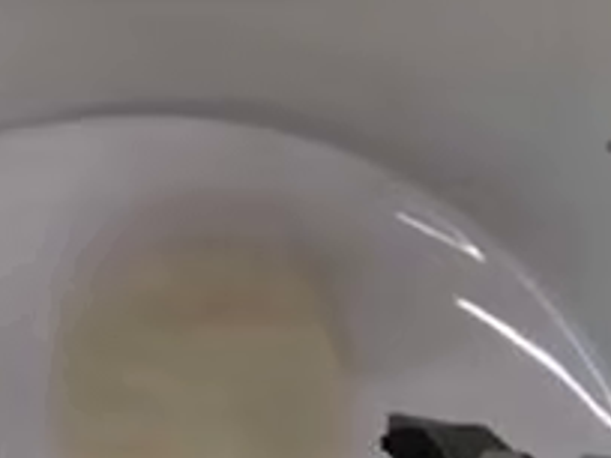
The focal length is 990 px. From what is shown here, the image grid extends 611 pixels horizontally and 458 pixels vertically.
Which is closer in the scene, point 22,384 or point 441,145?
point 22,384

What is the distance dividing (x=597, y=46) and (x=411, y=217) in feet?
0.302

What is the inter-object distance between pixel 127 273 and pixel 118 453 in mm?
49

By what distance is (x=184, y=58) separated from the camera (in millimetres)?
286

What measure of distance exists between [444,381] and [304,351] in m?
0.044

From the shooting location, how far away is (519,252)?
318mm

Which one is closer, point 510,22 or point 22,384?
point 22,384

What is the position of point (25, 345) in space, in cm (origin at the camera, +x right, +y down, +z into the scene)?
(-7.5, 3.1, 25.8)

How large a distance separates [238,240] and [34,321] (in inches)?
2.40

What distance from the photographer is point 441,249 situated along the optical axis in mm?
297

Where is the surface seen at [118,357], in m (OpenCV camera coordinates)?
(-0.052, 0.035, 0.267)

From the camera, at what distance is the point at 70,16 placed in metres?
0.275

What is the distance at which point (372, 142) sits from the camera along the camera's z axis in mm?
304

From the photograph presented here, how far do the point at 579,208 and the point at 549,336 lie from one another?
45mm

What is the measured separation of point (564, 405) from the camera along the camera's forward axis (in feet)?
1.016

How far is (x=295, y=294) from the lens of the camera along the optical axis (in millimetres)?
285

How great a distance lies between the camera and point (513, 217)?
1.047 feet

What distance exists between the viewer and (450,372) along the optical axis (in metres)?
0.300

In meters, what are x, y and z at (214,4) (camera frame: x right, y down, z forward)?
(-0.028, -0.066, 0.290)

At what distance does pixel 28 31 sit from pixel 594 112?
18.0 cm
